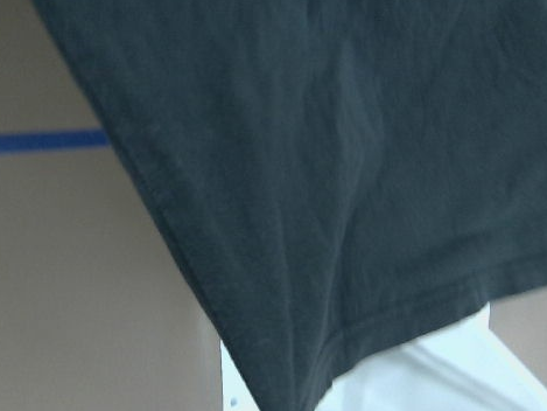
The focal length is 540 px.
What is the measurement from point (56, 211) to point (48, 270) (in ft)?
0.111

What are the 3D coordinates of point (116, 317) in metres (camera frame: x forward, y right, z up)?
(0.326, -0.095, -0.067)

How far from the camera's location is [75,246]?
0.303 m

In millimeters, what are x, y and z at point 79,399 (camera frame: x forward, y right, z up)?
(327, -118, -118)

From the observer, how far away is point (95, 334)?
0.322 meters

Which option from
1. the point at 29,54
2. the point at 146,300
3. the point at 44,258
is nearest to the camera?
the point at 29,54

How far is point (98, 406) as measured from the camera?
0.334 metres

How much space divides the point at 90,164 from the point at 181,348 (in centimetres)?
13.7

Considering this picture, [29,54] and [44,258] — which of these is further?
[44,258]

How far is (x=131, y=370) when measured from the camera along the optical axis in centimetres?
33.9

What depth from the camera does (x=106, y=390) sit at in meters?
0.334

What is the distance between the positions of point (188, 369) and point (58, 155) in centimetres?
16.6

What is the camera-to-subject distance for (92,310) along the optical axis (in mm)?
317

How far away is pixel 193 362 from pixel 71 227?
0.126 m

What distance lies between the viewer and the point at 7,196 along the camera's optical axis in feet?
0.913

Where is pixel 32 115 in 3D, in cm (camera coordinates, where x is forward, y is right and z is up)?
(27.4, -12.5, 4.7)

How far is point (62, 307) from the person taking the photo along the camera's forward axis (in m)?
0.308

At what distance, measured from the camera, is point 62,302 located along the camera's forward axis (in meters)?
0.307

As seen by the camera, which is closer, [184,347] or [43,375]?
[43,375]

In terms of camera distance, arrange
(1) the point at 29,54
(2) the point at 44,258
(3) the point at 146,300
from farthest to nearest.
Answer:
(3) the point at 146,300 > (2) the point at 44,258 > (1) the point at 29,54

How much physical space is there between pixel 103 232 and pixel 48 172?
1.85 inches
